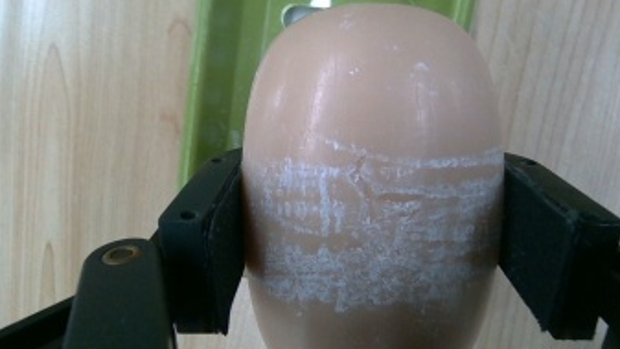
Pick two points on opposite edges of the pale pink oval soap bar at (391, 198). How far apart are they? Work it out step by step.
True size ≈ 4.8 cm
Edge pixels: (245, 198), (501, 198)
Apparent size = 501 - 245 = 256 px
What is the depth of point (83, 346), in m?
0.048
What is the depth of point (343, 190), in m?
0.065
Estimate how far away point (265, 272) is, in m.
0.074
